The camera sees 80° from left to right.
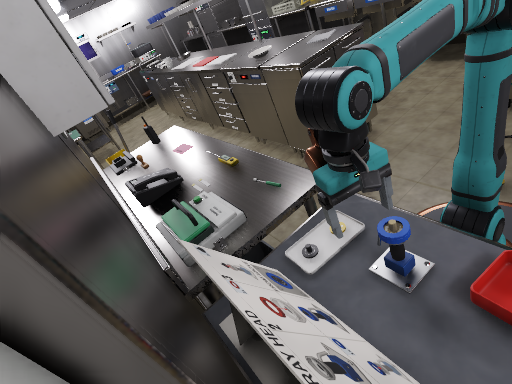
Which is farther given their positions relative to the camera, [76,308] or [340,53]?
[340,53]

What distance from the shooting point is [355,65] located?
16.32 inches

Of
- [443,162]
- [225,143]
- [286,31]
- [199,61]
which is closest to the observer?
[225,143]

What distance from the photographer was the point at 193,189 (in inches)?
47.90

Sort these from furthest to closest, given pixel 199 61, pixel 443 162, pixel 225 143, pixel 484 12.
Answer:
1. pixel 199 61
2. pixel 443 162
3. pixel 225 143
4. pixel 484 12

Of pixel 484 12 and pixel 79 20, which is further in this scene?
pixel 79 20

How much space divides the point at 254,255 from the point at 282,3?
170.41 inches

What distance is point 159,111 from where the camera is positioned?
6.52 m

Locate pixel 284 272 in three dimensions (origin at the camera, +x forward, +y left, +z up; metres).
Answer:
(0.782, -0.073, -0.205)

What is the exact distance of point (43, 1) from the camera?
59.0cm

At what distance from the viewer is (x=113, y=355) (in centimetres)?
21.6

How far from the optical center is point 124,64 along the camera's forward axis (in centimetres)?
702.6

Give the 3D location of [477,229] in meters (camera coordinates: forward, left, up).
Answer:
(0.861, -0.621, -0.105)

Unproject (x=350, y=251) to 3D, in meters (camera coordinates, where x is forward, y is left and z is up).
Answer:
(0.754, -0.232, -0.146)

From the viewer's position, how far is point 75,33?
20.967 feet

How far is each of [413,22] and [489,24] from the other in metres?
0.34

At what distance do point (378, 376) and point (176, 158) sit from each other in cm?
132.1

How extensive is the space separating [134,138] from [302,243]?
17.821 ft

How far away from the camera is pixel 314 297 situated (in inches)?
27.30

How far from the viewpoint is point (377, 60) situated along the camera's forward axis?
0.41m

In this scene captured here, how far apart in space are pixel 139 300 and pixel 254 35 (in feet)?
17.87

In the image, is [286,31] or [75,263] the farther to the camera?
[286,31]

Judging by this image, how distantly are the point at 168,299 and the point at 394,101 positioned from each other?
311.0 cm
